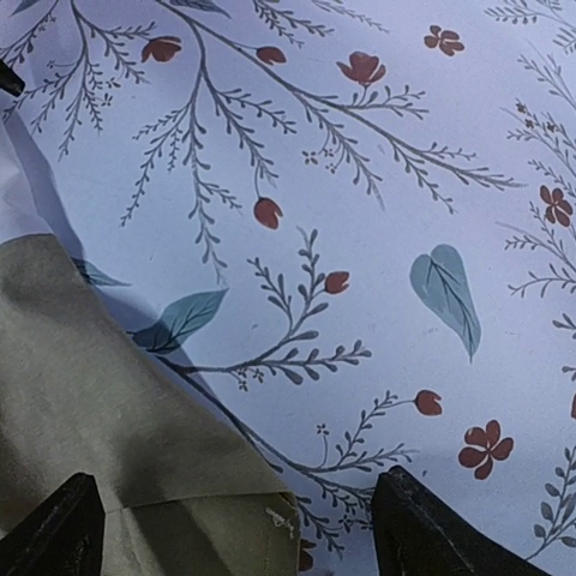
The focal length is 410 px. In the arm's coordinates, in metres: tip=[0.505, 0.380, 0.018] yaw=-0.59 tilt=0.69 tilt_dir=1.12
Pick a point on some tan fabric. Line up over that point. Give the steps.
Tan fabric: at (12, 389)
Spot straight below the gripper: (239, 490)
Gap right in the image ≈ -0.070 m
Gap up in the image ≈ 0.025 m
Image right, in the arm's axes = (cos(yaw), sin(yaw)) = (cos(-0.59), sin(-0.59)) = (0.831, -0.556)
Image up, in the arm's axes = (-sin(yaw), cos(yaw)) = (0.556, 0.831)
Move = gap right × image right + gap up × image up = -0.070 × (0.831, -0.556) + 0.025 × (0.556, 0.831) = (-0.044, 0.060) m
Goal = tip + move = (0.505, 0.380) + (-0.044, 0.060) = (0.461, 0.440) m
Distance to move = √((-0.044)² + 0.060²) = 0.074 m
Lined up before moving (within 0.02 m)? 0.074 ≥ 0.02, so no
